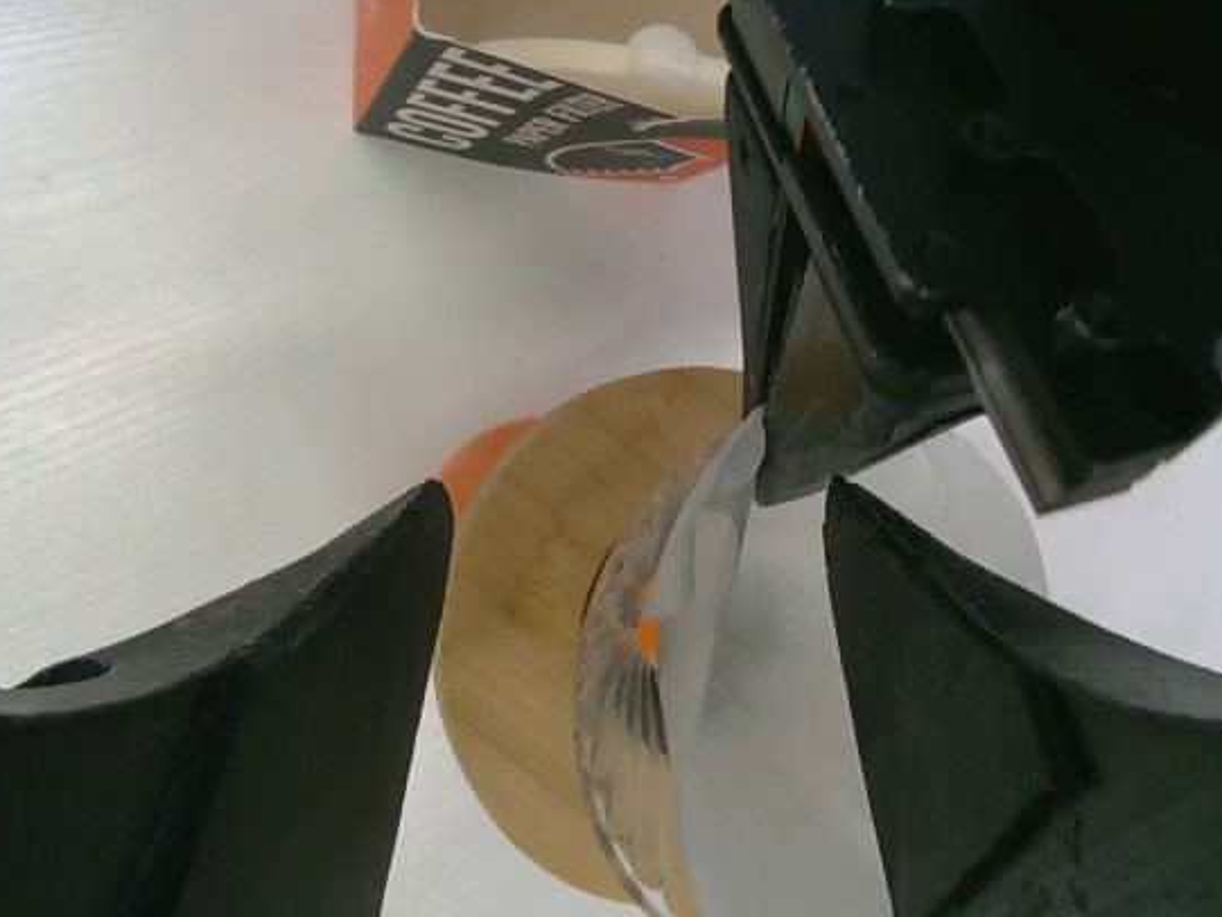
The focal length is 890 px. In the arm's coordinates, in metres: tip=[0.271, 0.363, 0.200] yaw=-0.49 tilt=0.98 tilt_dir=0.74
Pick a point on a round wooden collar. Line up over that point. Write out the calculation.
Round wooden collar: at (581, 509)
Going straight down, the gripper lands at: (411, 453)
Gap right in the image ≈ 0.009 m
Gap up in the image ≈ -0.006 m
Image right, in the arm's axes = (cos(yaw), sin(yaw)) = (cos(-0.49), sin(-0.49)) = (0.882, -0.471)
Image up, in the arm's axes = (-sin(yaw), cos(yaw)) = (0.471, 0.882)
Move = gap right * image right + gap up * image up = 0.009 * (0.882, -0.471) + (-0.006) * (0.471, 0.882) = (0.005, -0.010) m
New position = tip + move = (0.271, 0.363) + (0.005, -0.010) = (0.276, 0.353) m
Length of the move = sqrt(0.005^2 + (-0.010)^2) = 0.011 m
Already lined up (within 0.02 m)? 0.011 < 0.02, so yes
